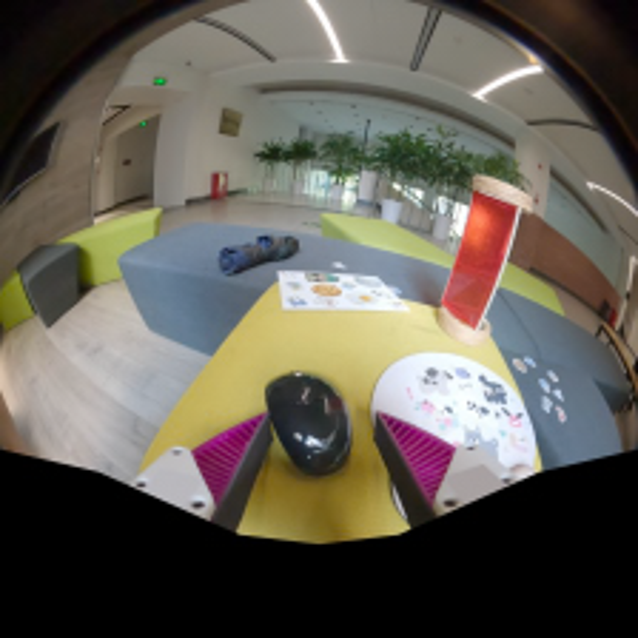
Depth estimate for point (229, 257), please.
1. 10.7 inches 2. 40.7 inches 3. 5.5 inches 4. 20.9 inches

4

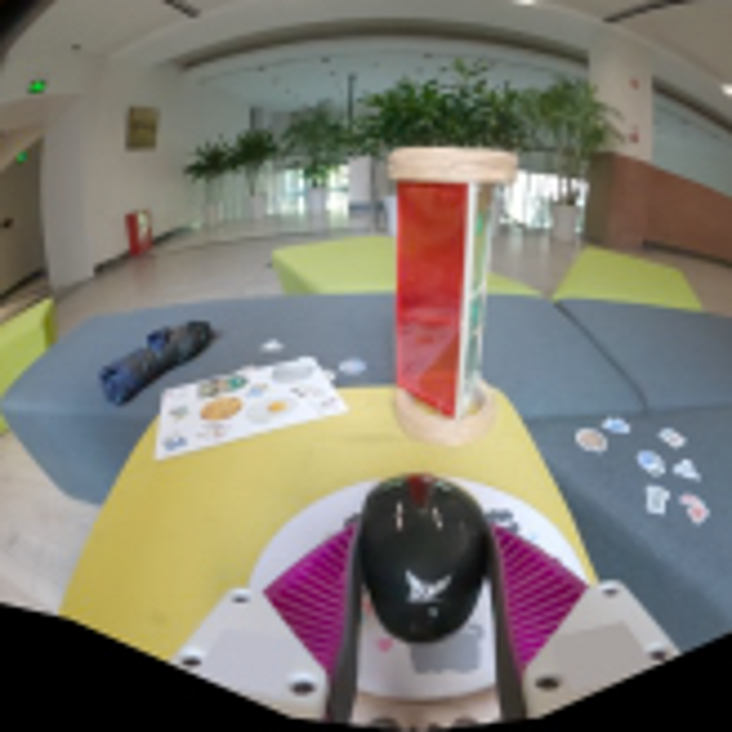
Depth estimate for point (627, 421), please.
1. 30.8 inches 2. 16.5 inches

2

